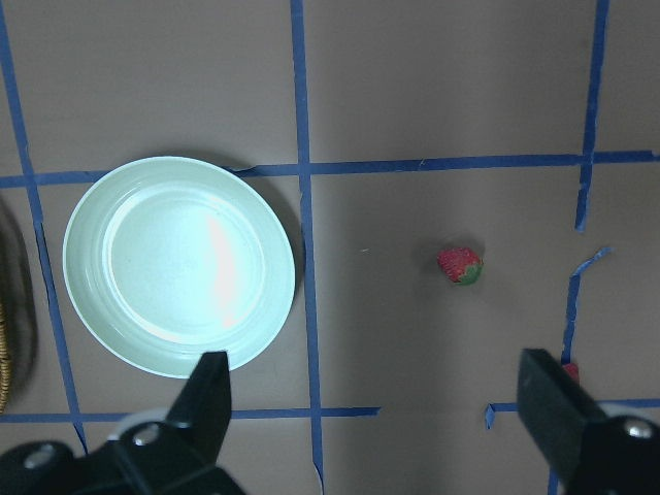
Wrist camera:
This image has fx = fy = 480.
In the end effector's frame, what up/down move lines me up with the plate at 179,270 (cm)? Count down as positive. 3.9
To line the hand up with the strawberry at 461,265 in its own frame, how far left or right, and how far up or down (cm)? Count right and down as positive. [8.5, 2.8]
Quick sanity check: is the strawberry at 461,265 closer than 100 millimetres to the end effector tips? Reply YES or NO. NO
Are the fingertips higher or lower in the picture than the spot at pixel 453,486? higher
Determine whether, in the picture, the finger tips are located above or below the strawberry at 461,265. below
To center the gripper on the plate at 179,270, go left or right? left
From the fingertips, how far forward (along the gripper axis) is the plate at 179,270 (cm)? 26.2
